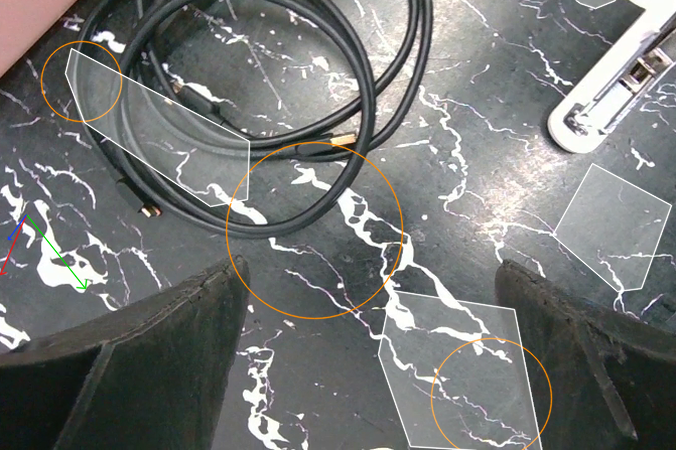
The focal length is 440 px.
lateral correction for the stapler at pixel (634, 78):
Right 0.134 meters
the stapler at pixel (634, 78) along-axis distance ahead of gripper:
0.113 meters
